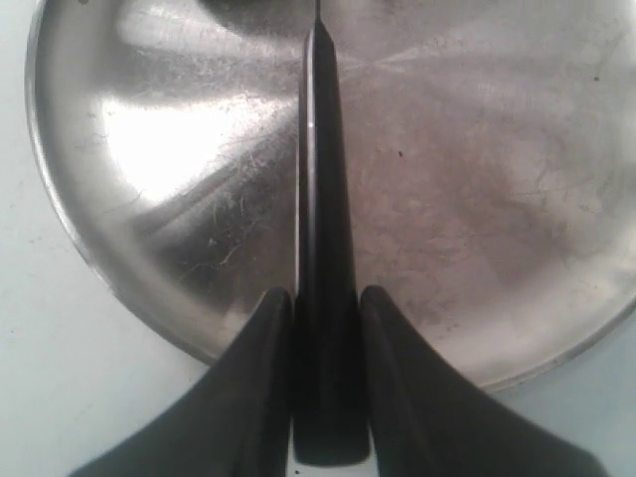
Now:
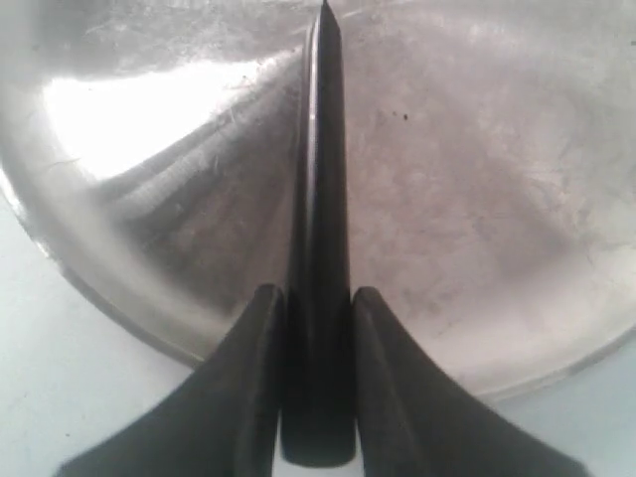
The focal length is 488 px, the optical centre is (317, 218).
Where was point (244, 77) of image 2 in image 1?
[262, 128]
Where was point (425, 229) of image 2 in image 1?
[423, 248]
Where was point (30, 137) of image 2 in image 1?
[87, 189]
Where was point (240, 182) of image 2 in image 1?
[263, 216]
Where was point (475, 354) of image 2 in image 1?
[472, 354]
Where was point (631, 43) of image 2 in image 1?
[593, 79]
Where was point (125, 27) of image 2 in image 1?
[161, 94]
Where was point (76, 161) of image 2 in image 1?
[125, 207]
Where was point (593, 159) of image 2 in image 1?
[566, 181]
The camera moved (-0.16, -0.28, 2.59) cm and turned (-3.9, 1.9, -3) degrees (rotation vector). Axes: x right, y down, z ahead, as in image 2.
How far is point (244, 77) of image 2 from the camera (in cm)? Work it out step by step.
Match in image 1: (262, 128)
Lens distortion: small
With the camera's turn undone = (262, 128) rotated by (3.9, -1.9, 3) degrees = (250, 89)
Disparity in y = 89 - 77 = 12 px
Pixels from centre = 89 - 218 = -129 px
Depth = (focal length * move down - pixels from centre * move ahead) / disparity = (488 * (-0.28) - (-129) * 2.59) / 12 = (-136.64 - (-334.11)) / 12 = 197.47 / 12 = 16.5 cm
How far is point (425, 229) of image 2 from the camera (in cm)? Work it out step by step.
Match in image 1: (423, 248)
Lens distortion: small
With the camera's turn undone = (423, 248) rotated by (3.9, -1.9, 3) degrees = (405, 220)
Disparity in x = 405 - 425 = -20 px
Pixels from centre = 405 - 317 = 88 px
Depth = (focal length * move right - pixels from centre * move ahead) / disparity = (488 * (-0.16) - 88 * 2.59) / (-20) = (-78.08 - 227.92) / (-20) = -306 / (-20) = 15.3 cm
